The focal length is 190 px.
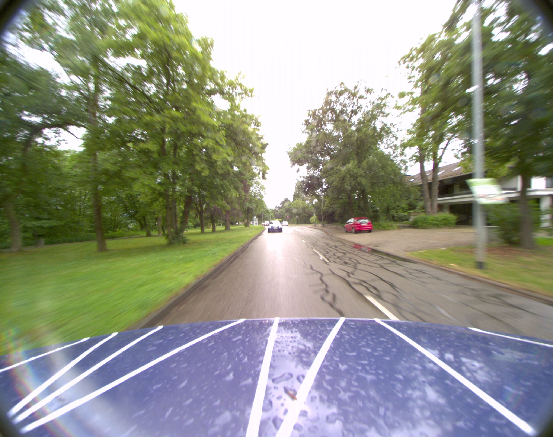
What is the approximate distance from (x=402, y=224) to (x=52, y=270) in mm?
27554

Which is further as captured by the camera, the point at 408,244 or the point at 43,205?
the point at 43,205

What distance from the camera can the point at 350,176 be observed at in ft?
57.3

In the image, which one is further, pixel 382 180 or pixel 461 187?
pixel 461 187

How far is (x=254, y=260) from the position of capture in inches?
316

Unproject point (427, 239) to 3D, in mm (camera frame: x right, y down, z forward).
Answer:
(9448, 1202, 12226)

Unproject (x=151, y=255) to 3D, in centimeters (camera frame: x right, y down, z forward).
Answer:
(-672, 185, 1037)

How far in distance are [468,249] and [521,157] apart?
13.3ft

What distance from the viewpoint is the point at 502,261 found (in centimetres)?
649

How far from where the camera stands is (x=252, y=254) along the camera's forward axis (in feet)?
31.5

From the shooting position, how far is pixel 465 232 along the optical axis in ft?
46.1

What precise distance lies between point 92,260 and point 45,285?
5749mm

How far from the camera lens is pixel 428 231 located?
15.8 metres

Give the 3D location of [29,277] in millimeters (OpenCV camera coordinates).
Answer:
(-8638, 1968, 6750)

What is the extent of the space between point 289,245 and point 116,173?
403 inches

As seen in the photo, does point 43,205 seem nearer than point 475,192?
No

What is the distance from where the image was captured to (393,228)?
18.9 metres

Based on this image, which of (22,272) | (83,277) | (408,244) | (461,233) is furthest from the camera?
(461,233)

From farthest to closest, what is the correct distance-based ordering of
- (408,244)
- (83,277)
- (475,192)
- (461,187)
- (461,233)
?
(461,187)
(461,233)
(408,244)
(83,277)
(475,192)

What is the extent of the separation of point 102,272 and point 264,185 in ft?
135

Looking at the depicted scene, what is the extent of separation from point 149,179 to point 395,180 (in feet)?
64.7

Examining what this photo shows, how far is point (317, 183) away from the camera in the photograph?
93.0 feet

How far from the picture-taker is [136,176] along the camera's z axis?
331 inches
